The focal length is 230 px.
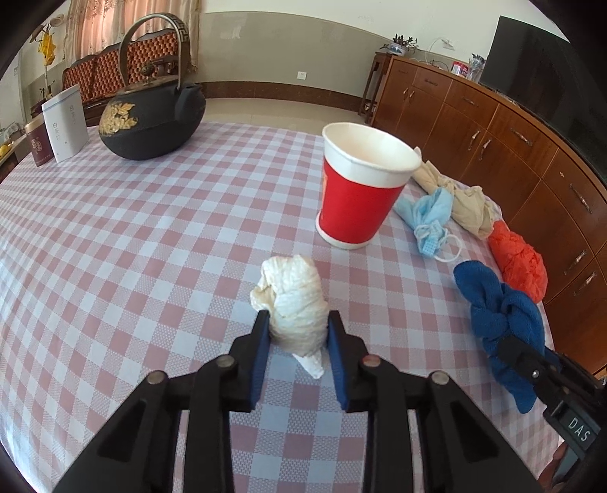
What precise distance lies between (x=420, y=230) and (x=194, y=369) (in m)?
0.198

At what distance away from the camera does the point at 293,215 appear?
0.192m

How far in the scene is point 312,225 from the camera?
0.189 meters

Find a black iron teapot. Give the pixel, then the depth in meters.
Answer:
(149, 113), 0.169 meters

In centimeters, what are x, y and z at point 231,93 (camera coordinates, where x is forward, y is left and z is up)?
(182.6, 65.3, 165.1)

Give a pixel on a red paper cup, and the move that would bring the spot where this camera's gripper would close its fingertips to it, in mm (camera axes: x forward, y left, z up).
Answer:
(358, 189), offset (-2, -36, 75)

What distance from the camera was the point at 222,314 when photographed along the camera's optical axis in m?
0.131

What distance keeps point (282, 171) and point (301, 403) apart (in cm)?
21.3

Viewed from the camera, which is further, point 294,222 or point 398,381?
point 294,222

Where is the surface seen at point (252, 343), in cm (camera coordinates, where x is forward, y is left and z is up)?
(8.8, 1.8, -3.4)

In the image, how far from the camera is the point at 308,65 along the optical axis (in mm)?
1660

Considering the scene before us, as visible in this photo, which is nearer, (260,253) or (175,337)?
(175,337)

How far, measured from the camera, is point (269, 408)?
0.333 ft

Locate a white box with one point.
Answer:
(66, 123)

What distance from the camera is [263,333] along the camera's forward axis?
97 millimetres

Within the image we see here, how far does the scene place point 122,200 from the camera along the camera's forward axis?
177mm

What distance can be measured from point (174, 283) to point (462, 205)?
0.296 m

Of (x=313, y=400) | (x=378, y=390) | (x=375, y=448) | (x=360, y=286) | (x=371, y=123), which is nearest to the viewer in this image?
(x=375, y=448)

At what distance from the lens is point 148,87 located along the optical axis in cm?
16.0

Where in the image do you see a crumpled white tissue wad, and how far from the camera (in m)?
[294, 299], 0.104 m

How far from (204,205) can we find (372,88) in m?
2.392

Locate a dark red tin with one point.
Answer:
(37,146)
